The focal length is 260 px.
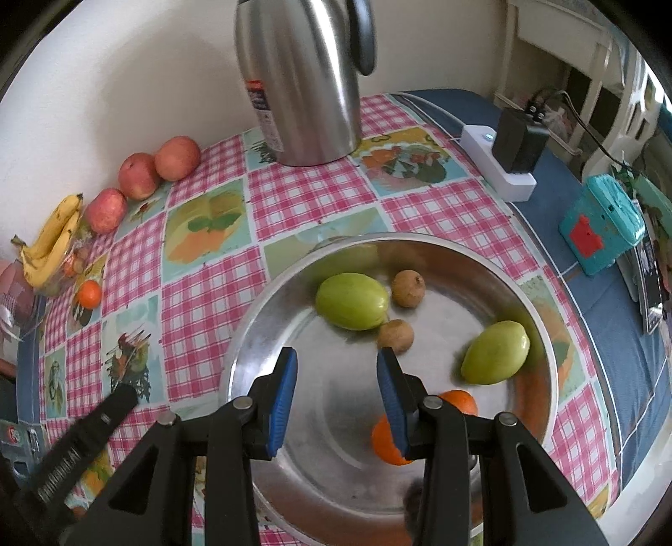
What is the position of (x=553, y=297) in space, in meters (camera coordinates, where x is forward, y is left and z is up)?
(0.172, -0.199, -0.008)

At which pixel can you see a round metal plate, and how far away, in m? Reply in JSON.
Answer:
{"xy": [462, 286], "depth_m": 0.178}

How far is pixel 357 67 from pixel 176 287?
26.4 cm

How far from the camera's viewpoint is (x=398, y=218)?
0.224 m

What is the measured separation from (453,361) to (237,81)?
0.436 m

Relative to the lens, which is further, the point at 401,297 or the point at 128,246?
the point at 128,246

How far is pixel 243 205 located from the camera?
25.5 centimetres

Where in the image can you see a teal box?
(600,227)

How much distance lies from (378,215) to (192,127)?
329mm

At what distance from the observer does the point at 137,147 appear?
0.903 feet

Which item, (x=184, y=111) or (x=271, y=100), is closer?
(x=271, y=100)

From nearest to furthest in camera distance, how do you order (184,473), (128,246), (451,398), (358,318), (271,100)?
1. (184,473)
2. (451,398)
3. (358,318)
4. (271,100)
5. (128,246)

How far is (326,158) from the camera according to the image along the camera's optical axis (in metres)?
0.265

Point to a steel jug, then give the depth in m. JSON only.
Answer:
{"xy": [303, 84], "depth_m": 0.185}

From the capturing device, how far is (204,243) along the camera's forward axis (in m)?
0.241

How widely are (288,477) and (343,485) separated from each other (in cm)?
3.8

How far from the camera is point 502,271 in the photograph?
0.157 meters

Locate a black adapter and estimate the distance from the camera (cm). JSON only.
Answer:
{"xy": [518, 142], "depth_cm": 16.6}

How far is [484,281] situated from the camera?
16.5 cm

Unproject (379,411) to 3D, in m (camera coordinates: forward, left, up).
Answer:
(0.162, -0.031, -0.085)

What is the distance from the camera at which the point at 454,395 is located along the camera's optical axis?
5.28 inches
